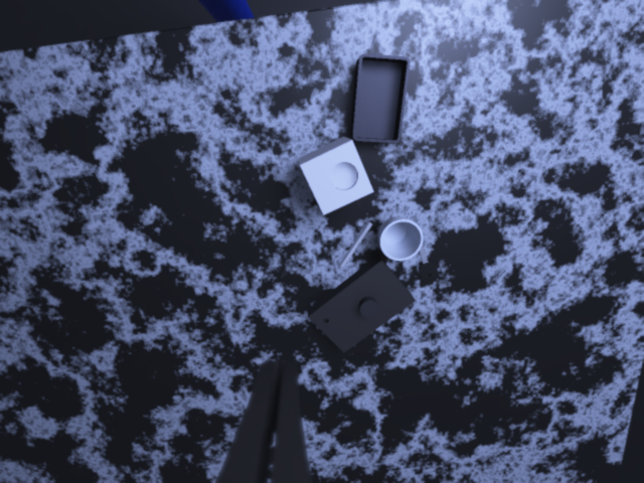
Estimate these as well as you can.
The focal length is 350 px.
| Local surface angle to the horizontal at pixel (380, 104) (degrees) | 0 degrees |
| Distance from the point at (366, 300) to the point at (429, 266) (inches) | 4.1 in |
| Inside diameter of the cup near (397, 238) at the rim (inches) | 1.9 in |
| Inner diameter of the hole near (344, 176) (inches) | 1.2 in |
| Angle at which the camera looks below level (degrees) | 71 degrees |
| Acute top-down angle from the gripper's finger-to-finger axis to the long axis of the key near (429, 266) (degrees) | 71 degrees |
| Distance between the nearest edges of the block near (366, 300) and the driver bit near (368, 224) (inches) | 0.7 in |
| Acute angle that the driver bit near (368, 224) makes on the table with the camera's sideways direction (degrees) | 59 degrees |
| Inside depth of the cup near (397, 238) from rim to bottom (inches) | 1.5 in |
